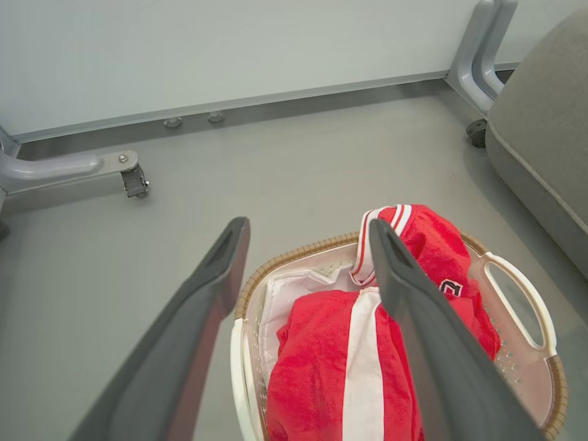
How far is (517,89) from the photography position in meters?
0.455

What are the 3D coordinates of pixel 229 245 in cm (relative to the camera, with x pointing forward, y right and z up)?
(9.3, -2.0, -0.8)

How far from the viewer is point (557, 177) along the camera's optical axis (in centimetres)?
41.9

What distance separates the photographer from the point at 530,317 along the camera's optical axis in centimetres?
45.4

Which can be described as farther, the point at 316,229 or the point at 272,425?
the point at 316,229

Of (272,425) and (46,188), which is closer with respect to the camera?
(272,425)

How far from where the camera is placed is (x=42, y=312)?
444 mm

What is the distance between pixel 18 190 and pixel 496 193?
0.861 metres

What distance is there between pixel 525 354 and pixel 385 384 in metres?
0.165

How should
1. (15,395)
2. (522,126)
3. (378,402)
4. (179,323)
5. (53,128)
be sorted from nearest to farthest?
(179,323)
(378,402)
(15,395)
(522,126)
(53,128)

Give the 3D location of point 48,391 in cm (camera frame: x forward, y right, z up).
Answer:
(38.9, -32.5, -22.7)

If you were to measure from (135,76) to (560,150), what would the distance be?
0.687 meters

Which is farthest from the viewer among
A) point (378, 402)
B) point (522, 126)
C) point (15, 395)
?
point (522, 126)

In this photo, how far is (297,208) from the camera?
554 millimetres

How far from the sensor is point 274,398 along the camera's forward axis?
0.893ft

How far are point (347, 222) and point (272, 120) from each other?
318 millimetres

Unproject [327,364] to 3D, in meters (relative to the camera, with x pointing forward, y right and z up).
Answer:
(0.285, 0.033, -0.136)

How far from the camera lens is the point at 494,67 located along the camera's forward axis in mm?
726

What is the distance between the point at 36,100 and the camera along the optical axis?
1.618 feet

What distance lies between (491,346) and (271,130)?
1.837 feet

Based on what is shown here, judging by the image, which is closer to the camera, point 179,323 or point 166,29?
point 179,323

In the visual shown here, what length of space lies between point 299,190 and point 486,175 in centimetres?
39.7

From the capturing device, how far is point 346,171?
0.606m
